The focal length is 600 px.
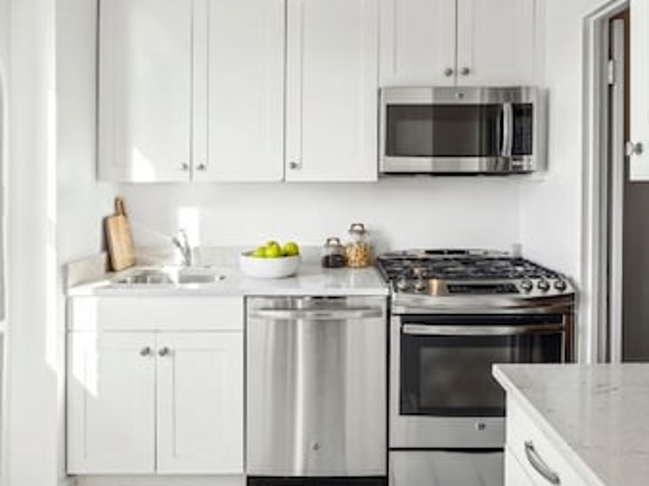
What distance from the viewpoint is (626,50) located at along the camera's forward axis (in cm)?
245

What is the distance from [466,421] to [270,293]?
3.20 ft

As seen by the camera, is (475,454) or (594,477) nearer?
(594,477)

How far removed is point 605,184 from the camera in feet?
8.06

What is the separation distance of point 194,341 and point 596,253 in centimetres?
171

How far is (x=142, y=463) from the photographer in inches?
103

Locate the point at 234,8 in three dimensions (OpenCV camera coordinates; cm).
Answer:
(-43, -113, 278)

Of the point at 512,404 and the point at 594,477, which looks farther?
the point at 512,404

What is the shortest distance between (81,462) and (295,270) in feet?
4.02

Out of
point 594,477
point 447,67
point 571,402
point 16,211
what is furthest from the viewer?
point 447,67

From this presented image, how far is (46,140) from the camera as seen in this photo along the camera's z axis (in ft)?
7.85

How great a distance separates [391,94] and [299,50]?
49 centimetres

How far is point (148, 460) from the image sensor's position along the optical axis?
262cm

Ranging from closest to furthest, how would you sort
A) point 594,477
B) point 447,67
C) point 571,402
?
point 594,477, point 571,402, point 447,67

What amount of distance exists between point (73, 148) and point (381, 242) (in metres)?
1.59

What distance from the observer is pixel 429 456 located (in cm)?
259

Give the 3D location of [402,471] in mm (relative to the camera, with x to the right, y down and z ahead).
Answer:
(329, 949, 2599)

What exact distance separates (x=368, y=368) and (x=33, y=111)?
68.3 inches

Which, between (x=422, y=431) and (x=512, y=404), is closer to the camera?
(x=512, y=404)

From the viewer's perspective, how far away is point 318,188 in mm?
3164

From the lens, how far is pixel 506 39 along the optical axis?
9.30 ft

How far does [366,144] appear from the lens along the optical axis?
9.39 feet

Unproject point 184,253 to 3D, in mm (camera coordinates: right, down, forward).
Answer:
(-714, 46, 3067)
